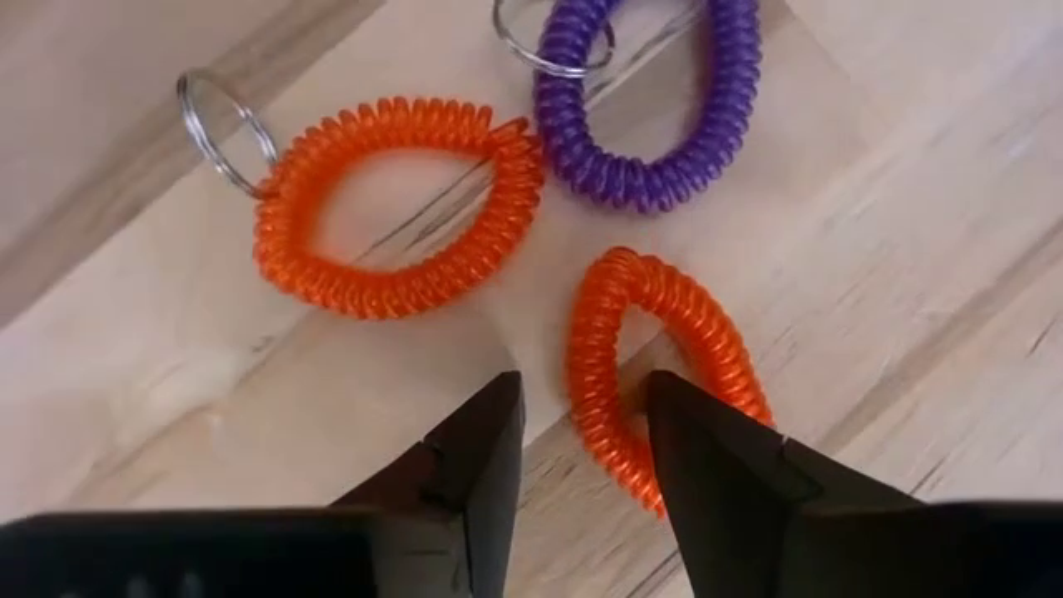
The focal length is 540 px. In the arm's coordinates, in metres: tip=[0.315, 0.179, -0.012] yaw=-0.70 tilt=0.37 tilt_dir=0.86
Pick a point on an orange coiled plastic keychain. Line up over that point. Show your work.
Orange coiled plastic keychain: pixel (628, 279)
Spot straight below the gripper: (591, 393)
Gap right in the picture ≈ 0.006 m
Gap up in the picture ≈ 0.023 m
Picture right, in the arm's axes = (cos(yaw), sin(yaw)) = (cos(-0.70), sin(-0.70)) = (0.765, -0.644)
Picture up, in the arm's axes = (-sin(yaw), cos(yaw)) = (0.644, 0.765)
Move = gap right × picture right + gap up × picture up = 0.006 × (0.765, -0.644) + 0.023 × (0.644, 0.765) = (0.019, 0.014) m
Target = tip + move = (0.315, 0.179) + (0.019, 0.014) = (0.334, 0.193) m
Length of the move = √(0.019² + 0.014²) = 0.024 m
Lined up before moving (within 0.02 m)? 0.024 ≥ 0.02, so no
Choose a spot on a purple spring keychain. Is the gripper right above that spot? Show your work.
Purple spring keychain: pixel (622, 181)
Spot straight below the gripper: (591, 393)
Gap right in the picture ≈ 0.004 m
Gap up in the picture ≈ 0.040 m
Picture right, in the arm's axes = (cos(yaw), sin(yaw)) = (cos(-0.70), sin(-0.70)) = (0.765, -0.644)
Picture up, in the arm's axes = (-sin(yaw), cos(yaw)) = (0.644, 0.765)
Move = gap right × picture right + gap up × picture up = 0.004 × (0.765, -0.644) + 0.040 × (0.644, 0.765) = (0.029, 0.028) m
Target = tip + move = (0.315, 0.179) + (0.029, 0.028) = (0.344, 0.207) m
Length of the move = √(0.029² + 0.028²) = 0.040 m
Lined up (within 0.02 m)? 0.040 ≥ 0.02, so no
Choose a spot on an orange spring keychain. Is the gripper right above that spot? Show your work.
Orange spring keychain: pixel (434, 123)
Spot straight below the gripper: (591, 393)
Gap right in the picture ≈ -0.029 m
Gap up in the picture ≈ 0.050 m
Picture right, in the arm's axes = (cos(yaw), sin(yaw)) = (cos(-0.70), sin(-0.70)) = (0.765, -0.644)
Picture up, in the arm's axes = (-sin(yaw), cos(yaw)) = (0.644, 0.765)
Move = gap right × picture right + gap up × picture up = -0.029 × (0.765, -0.644) + 0.050 × (0.644, 0.765) = (0.010, 0.057) m
Target = tip + move = (0.315, 0.179) + (0.010, 0.057) = (0.325, 0.236) m
Length of the move = √(0.010² + 0.057²) = 0.058 m
Lined up (within 0.02 m)? 0.058 ≥ 0.02, so no
